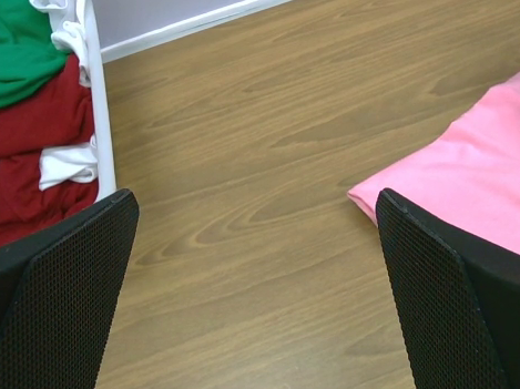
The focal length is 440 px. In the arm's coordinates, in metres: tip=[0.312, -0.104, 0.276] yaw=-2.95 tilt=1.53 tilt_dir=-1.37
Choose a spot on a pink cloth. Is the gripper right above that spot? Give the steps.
Pink cloth: pixel (502, 177)
Spot straight below the gripper: (315, 359)
Offset right in the picture ≈ 0.189 m
Offset up in the picture ≈ 0.150 m
Picture right, in the arm's axes = (cos(yaw), sin(yaw)) = (cos(-2.95), sin(-2.95)) = (-0.982, -0.190)
Picture up, in the arm's axes = (-sin(yaw), cos(yaw)) = (0.190, -0.982)
Move = offset right × picture right + offset up × picture up = 0.189 × (-0.982, -0.190) + 0.150 × (0.190, -0.982) = (-0.157, -0.183) m
Target = tip + move = (0.312, -0.104) + (-0.157, -0.183) = (0.155, -0.287) m
Length of the move = √((-0.157)² + (-0.183)²) = 0.241 m
Lined up (within 0.02 m)? 0.241 ≥ 0.02, so no
